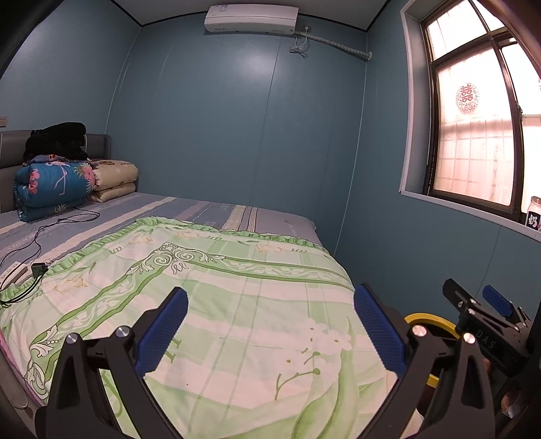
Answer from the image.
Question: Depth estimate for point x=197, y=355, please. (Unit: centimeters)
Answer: About 30.2 centimeters from the camera.

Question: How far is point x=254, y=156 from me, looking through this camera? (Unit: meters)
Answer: 1.720 meters or so.

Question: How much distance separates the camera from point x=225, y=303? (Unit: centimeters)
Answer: 47.4 centimeters.

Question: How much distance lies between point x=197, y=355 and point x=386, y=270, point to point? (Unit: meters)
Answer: It's about 1.032 meters.

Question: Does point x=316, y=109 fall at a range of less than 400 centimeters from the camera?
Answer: yes

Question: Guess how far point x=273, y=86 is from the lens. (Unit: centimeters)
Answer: The camera is 153.8 centimeters from point x=273, y=86.

